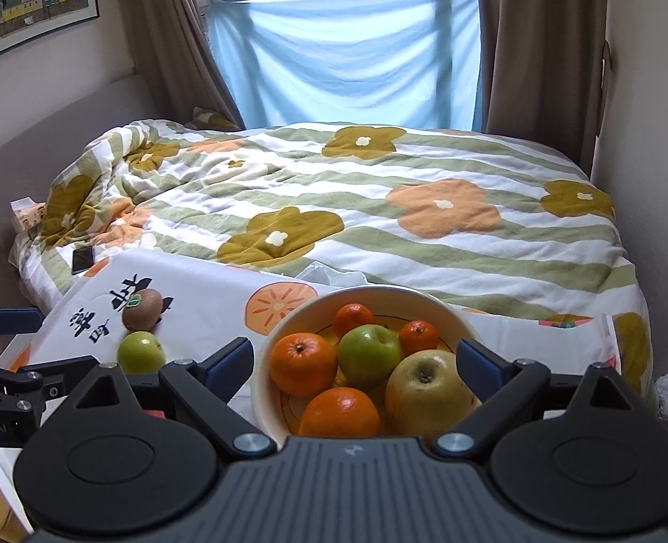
Input: Who's farther from the camera here, point (432, 109) or point (112, 165)?
Output: point (432, 109)
Input: Which lies at a shorter distance from the camera: point (196, 56) or point (537, 166)?
Output: point (537, 166)
Input: camera to point (342, 397) distance pls
Output: 0.24 m
